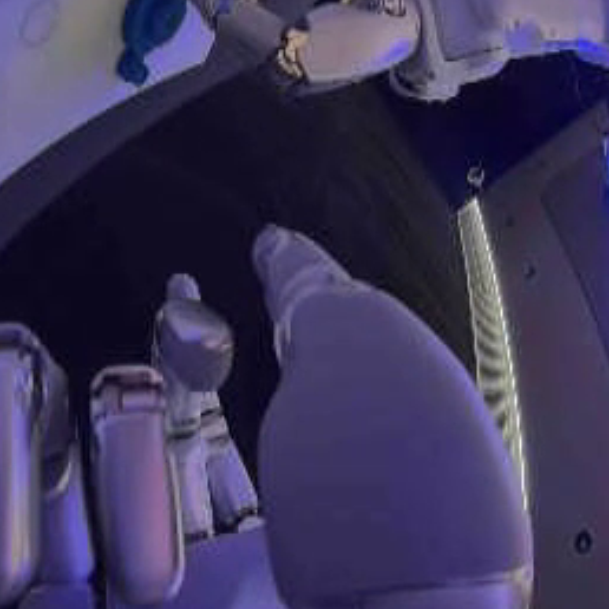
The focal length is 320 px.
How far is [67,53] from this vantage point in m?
0.139

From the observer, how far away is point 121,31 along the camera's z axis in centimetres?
17.2

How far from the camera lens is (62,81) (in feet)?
0.494

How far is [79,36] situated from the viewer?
139 millimetres

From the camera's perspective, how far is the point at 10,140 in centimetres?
13.5

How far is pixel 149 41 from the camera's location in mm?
188
